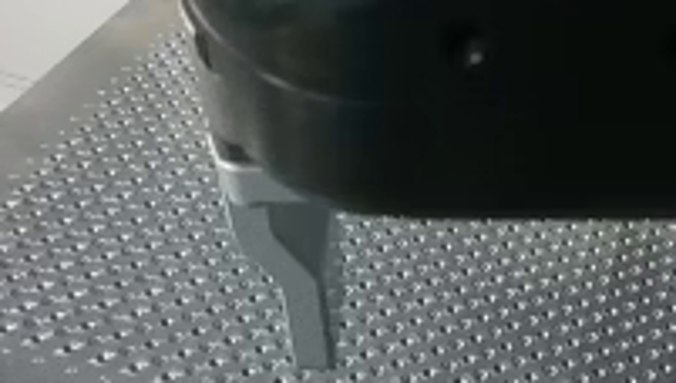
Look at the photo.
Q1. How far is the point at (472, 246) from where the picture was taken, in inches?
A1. Roughly 27.7 inches.

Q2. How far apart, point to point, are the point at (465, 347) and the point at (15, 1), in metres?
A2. About 1.529 metres, straight-line.

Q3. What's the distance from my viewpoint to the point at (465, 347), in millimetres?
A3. Roughly 625 millimetres.

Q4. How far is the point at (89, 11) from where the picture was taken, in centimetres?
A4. Roughly 190.5 centimetres.

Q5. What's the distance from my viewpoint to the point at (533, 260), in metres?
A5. That's 0.699 metres.

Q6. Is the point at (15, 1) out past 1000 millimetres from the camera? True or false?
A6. true

